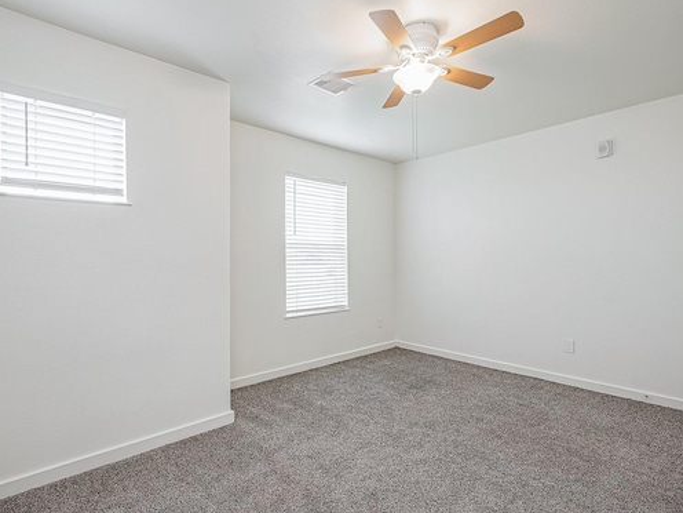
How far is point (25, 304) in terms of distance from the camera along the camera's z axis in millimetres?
2180

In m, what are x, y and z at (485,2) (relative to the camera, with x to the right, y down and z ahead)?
(0.72, -1.27, 2.04)

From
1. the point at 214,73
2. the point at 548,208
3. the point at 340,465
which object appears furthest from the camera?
the point at 548,208

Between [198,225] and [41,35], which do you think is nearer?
[41,35]

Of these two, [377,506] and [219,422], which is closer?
[377,506]

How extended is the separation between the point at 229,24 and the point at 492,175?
3221 millimetres

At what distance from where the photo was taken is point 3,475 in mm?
2109

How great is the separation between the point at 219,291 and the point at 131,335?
654mm

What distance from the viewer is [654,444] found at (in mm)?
2663

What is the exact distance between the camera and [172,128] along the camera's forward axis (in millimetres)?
2757

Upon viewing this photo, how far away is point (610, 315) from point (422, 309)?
82.6 inches

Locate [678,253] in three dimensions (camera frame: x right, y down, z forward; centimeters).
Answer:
(271, -3, 326)

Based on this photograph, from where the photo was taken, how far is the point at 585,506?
2021mm

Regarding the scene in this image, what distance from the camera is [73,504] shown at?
206 cm

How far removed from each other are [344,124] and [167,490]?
3.22 m

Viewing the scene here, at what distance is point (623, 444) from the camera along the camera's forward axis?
2.67 meters

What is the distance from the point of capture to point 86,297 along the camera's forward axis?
238 centimetres

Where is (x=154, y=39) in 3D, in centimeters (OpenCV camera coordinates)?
(-111, -129, 242)

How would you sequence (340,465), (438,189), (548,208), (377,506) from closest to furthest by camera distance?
1. (377,506)
2. (340,465)
3. (548,208)
4. (438,189)

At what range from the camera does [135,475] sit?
7.64 feet

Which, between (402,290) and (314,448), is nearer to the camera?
(314,448)

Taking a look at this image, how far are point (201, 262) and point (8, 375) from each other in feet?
4.01

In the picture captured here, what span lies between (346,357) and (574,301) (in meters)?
2.51
